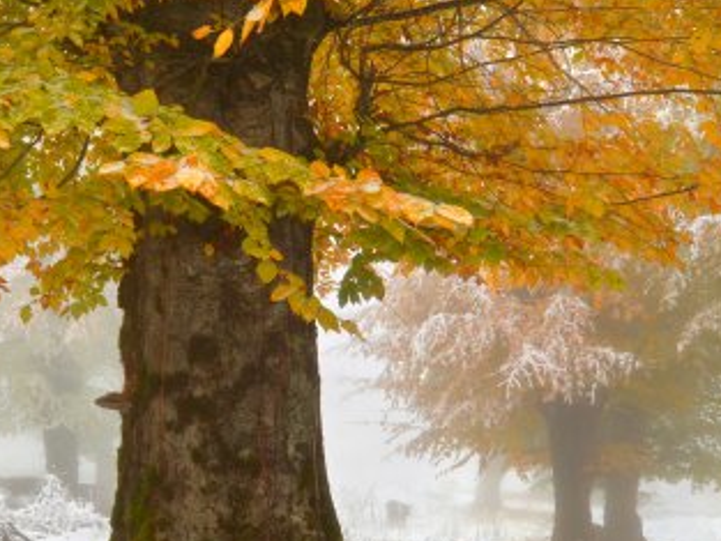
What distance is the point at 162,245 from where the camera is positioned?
4.84m

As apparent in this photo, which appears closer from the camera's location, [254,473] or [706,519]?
[254,473]

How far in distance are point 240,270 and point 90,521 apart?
17077mm

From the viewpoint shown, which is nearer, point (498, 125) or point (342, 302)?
point (342, 302)

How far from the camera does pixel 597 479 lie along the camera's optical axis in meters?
20.3

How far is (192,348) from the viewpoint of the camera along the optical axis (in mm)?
4663

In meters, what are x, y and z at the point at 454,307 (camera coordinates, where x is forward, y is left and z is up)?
(17.21, -1.71, -0.74)

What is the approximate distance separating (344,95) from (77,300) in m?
2.55

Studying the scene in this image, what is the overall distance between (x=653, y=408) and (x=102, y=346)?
61.3 ft

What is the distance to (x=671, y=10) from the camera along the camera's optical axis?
18.3 feet

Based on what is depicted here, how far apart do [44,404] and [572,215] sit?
25.2m

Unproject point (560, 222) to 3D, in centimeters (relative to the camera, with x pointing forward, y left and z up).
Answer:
(478, -101, 23)

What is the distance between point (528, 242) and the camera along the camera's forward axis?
19.5ft

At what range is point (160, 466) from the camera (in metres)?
4.63

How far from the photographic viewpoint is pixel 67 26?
4102mm

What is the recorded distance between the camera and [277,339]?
481 centimetres

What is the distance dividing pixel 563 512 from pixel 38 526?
1088 centimetres

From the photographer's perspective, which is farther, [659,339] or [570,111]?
[659,339]

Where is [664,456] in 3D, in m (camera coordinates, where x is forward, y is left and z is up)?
(19.78, -6.43, -4.06)

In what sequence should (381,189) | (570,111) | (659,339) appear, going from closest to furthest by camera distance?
(381,189) < (570,111) < (659,339)

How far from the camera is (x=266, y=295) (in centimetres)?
480

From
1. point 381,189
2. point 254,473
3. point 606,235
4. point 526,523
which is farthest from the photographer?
point 526,523

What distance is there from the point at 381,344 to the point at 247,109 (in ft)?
46.1
